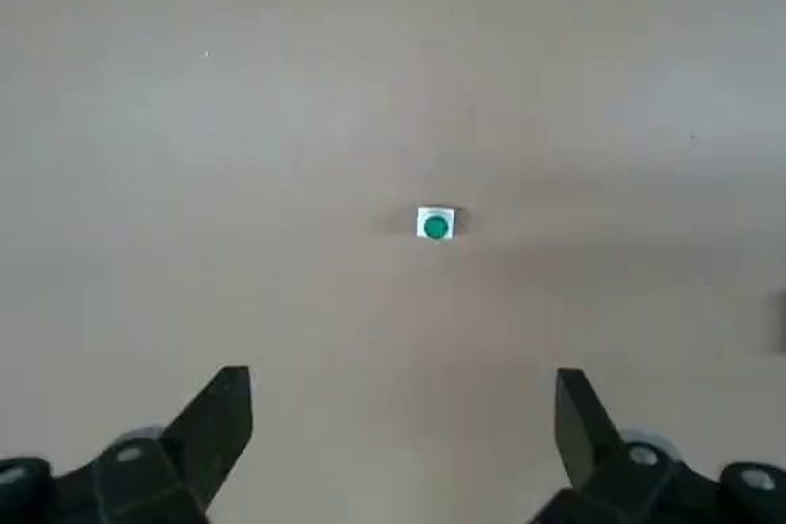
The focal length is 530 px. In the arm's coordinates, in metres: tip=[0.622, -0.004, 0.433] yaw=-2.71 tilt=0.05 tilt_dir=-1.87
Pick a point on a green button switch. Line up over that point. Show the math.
Green button switch: at (436, 227)
Going straight down, the gripper lands at: (421, 223)
Offset right in the picture ≈ 0.015 m
Offset up in the picture ≈ -0.003 m
Picture right, in the arm's axes = (cos(yaw), sin(yaw)) = (cos(-2.71), sin(-2.71)) = (-0.908, -0.418)
Picture up, in the arm's axes = (-sin(yaw), cos(yaw)) = (0.418, -0.908)
Move = offset right * picture right + offset up * picture up = 0.015 * (-0.908, -0.418) + (-0.003) * (0.418, -0.908) = (-0.015, -0.004) m
Goal = tip + move = (0.622, -0.004) + (-0.015, -0.004) = (0.607, -0.008) m
Length of the move = sqrt((-0.015)^2 + (-0.004)^2) = 0.016 m
Lined up already (within 0.02 m)? 0.016 < 0.02, so yes
